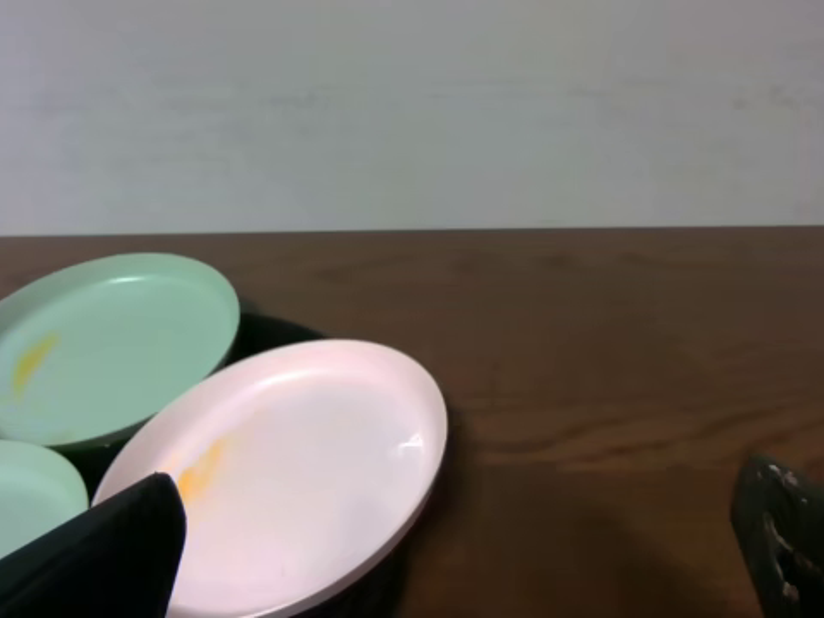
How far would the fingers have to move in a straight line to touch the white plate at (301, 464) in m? 0.229 metres.
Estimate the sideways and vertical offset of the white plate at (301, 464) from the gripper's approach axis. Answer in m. 0.078 metres left; 0.134 metres down.
